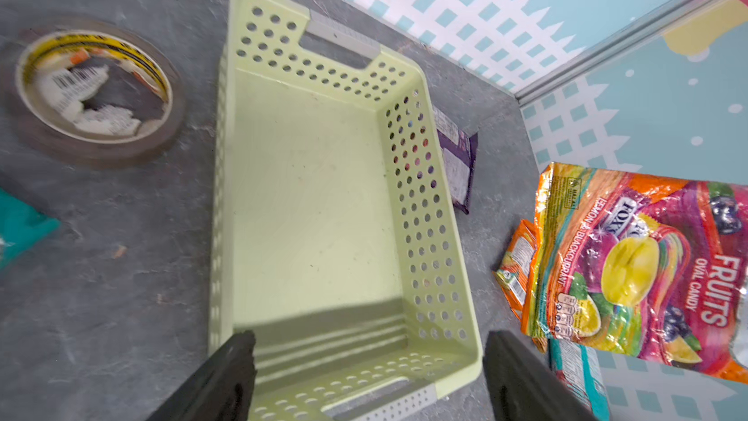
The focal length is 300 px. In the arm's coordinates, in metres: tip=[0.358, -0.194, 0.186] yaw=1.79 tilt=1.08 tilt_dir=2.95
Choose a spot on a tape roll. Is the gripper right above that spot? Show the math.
Tape roll: pixel (90, 93)
Where the gripper would land: (225, 347)
Gap right in the image ≈ -0.121 m
Gap up in the image ≈ 0.144 m
Image right, in the arm's axes = (cos(yaw), sin(yaw)) = (cos(1.79), sin(1.79)) = (-0.217, 0.976)
Image up, in the arm's axes = (-sin(yaw), cos(yaw)) = (-0.976, -0.217)
Move = gap right × image right + gap up × image up = -0.121 × (-0.217, 0.976) + 0.144 × (-0.976, -0.217) = (-0.114, -0.149) m
Target = tip + move = (0.358, -0.194) + (-0.114, -0.149) = (0.244, -0.343) m
Distance to move = √((-0.114)² + (-0.149)²) = 0.188 m
Lined up (within 0.02 m)? 0.188 ≥ 0.02, so no
